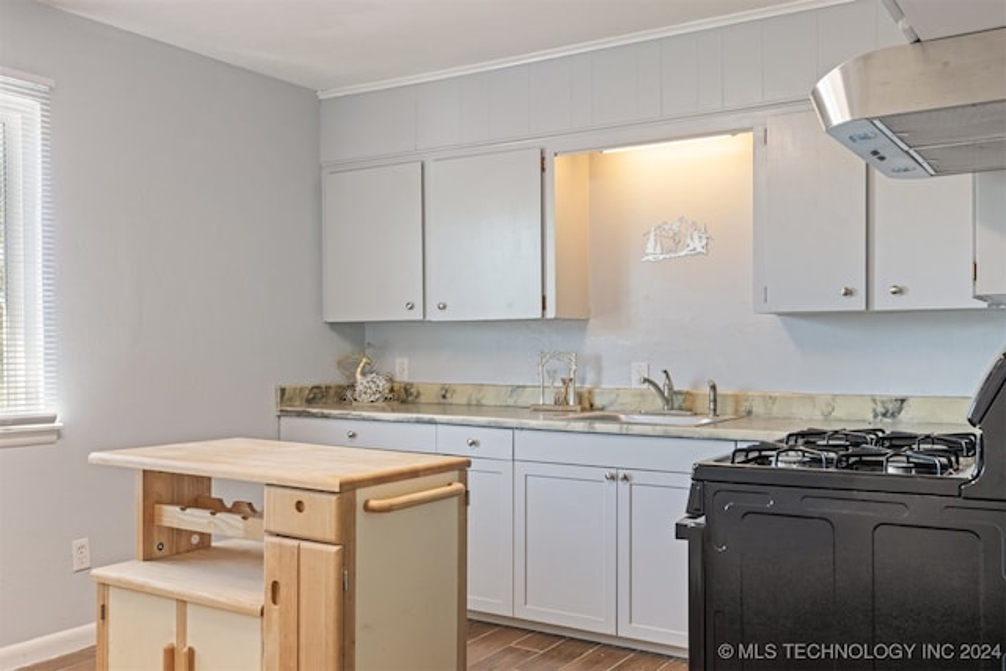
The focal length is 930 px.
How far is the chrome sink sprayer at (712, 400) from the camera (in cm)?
387.3
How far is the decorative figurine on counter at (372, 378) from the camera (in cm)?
474.6
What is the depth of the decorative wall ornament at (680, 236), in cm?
405.9
